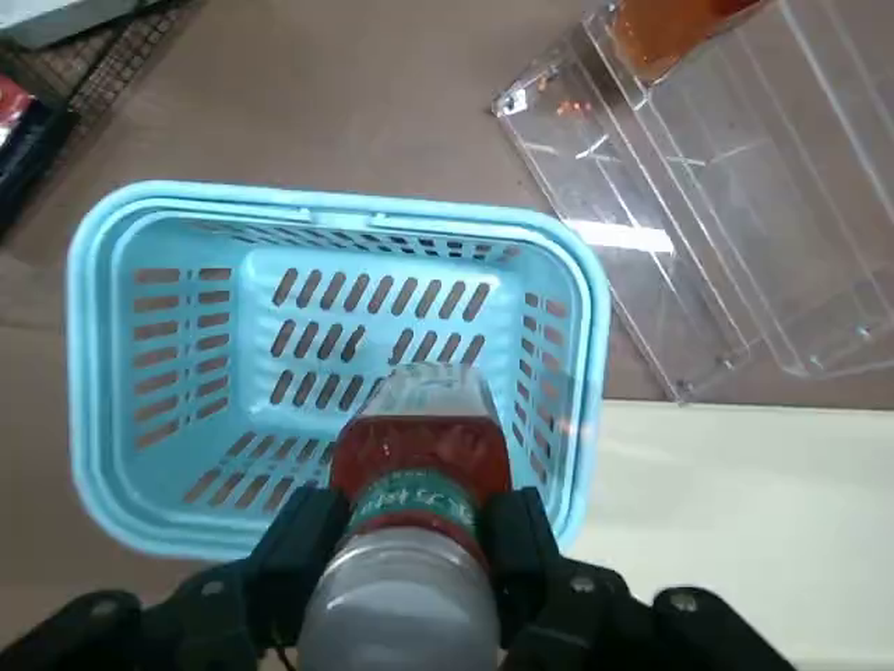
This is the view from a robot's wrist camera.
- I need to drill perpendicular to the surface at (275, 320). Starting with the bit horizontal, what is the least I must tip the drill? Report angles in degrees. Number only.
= 88
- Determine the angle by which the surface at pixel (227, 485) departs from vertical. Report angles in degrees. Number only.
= 7
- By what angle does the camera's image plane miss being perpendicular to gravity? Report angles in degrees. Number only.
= 8
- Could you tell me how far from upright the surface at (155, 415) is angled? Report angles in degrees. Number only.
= 5
